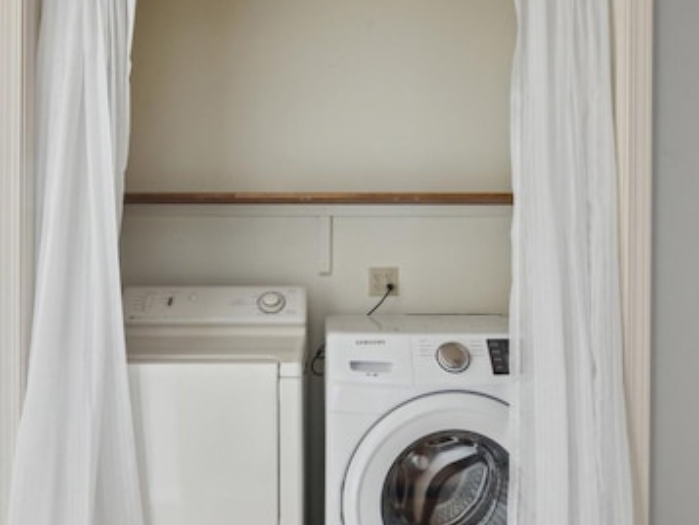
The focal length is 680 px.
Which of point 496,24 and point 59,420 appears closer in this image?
point 59,420

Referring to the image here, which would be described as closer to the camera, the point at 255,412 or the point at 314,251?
the point at 255,412

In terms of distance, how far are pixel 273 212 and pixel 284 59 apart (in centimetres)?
58

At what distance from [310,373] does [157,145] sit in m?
1.03

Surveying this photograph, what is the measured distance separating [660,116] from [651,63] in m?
0.13

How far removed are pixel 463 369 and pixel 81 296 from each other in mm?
1016

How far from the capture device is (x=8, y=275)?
1.70 meters

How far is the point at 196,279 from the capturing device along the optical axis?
101 inches

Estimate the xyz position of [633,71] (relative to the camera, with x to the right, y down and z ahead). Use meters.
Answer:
(0.72, -0.48, 1.73)

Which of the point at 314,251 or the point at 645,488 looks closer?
the point at 645,488

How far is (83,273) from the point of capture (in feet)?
5.71

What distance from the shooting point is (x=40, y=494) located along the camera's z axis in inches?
65.5

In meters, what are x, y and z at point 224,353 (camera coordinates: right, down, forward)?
(-0.35, 0.26, 1.92)

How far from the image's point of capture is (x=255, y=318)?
2.34 m

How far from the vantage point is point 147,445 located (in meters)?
1.78

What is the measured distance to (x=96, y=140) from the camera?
1.74 meters

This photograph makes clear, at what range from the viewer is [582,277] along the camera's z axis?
69.5 inches

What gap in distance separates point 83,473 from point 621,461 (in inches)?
53.0

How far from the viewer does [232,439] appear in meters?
1.79

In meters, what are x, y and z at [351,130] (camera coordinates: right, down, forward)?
(0.01, -0.50, 2.60)

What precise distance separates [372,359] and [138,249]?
116cm
